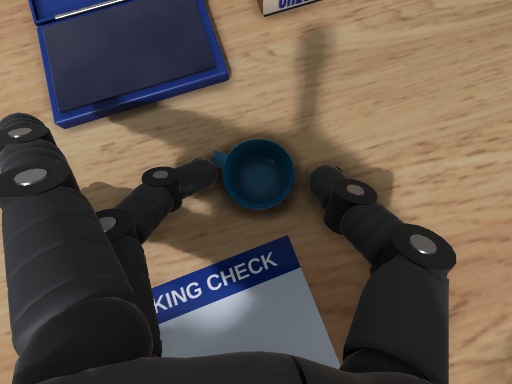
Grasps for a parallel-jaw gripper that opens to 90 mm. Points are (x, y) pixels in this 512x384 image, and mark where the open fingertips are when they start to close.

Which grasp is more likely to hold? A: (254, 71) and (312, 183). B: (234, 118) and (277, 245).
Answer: B

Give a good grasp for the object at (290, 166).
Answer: [[197, 180], [311, 176]]

